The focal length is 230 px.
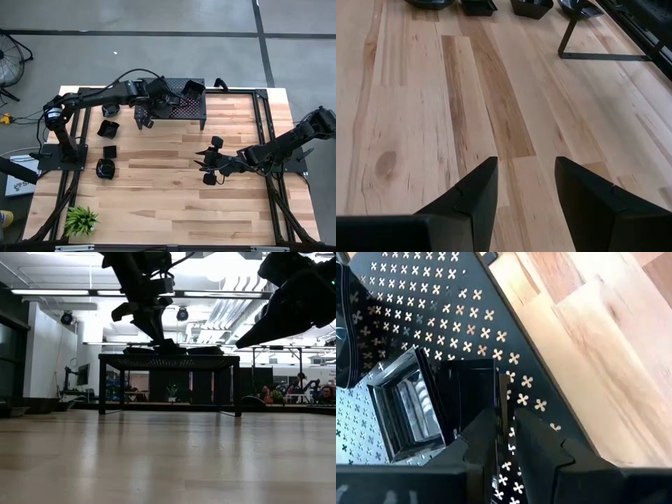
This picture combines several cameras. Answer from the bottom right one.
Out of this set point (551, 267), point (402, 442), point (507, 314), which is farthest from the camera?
point (551, 267)

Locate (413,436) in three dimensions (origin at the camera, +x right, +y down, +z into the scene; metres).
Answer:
(-0.068, 0.044, 0.168)

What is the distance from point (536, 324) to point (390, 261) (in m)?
0.16

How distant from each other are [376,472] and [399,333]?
16.5 cm

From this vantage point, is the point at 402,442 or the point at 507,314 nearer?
the point at 507,314

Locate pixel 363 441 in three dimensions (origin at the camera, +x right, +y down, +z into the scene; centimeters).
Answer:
(-13.0, 5.9, 20.2)

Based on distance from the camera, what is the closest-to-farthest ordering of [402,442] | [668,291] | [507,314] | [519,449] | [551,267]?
[519,449] < [507,314] < [402,442] < [668,291] < [551,267]

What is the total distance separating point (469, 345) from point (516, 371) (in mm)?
37

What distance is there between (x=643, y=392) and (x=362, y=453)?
27.8 cm

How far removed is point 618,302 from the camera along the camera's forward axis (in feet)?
0.79

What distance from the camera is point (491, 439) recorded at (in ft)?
0.24

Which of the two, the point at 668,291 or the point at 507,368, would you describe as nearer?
the point at 507,368

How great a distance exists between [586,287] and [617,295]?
0.03 metres

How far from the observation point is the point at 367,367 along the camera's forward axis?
0.17 metres

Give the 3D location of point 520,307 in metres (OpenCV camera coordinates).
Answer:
(0.019, -0.084, 0.277)

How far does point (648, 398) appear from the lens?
237 mm

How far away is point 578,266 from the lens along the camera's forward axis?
0.25 m

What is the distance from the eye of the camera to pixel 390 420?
16.4 cm

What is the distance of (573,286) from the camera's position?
25.5cm

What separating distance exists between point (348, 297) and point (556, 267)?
0.683 ft

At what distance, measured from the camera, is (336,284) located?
166 mm

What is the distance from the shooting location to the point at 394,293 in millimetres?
175

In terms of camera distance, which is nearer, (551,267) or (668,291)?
(668,291)
